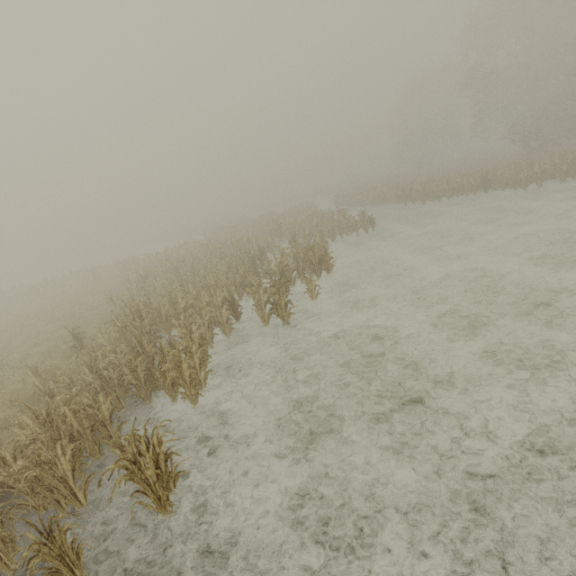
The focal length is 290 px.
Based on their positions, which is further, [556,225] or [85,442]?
[556,225]

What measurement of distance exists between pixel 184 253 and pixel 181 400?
19514 mm

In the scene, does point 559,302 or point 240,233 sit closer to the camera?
point 559,302

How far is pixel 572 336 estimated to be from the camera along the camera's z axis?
6.70 meters

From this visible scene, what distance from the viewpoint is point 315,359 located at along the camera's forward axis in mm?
8242

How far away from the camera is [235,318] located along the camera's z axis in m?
11.6

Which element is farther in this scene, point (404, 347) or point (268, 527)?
point (404, 347)

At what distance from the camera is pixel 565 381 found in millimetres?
5637

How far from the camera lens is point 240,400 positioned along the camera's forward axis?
24.0 feet

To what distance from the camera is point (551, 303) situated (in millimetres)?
8023

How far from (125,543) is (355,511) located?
3766 mm

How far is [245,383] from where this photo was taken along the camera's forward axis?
7.91 meters

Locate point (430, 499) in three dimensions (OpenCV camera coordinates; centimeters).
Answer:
(213, 316, 429)

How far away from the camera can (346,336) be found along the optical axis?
9016 millimetres

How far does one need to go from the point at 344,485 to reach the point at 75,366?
10343mm

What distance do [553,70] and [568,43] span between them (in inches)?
197

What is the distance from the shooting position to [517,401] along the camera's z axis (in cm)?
548

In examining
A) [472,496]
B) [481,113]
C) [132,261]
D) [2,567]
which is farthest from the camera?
[481,113]

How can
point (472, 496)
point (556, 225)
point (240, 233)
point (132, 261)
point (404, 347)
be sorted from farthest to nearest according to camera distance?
point (240, 233)
point (132, 261)
point (556, 225)
point (404, 347)
point (472, 496)

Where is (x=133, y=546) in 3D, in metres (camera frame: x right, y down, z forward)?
(-2.47, 4.14, 4.61)

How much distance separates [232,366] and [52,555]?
5.24 meters

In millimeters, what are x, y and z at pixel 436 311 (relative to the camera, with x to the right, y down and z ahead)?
(4691, 751, 9070)

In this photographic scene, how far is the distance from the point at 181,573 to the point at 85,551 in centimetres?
187
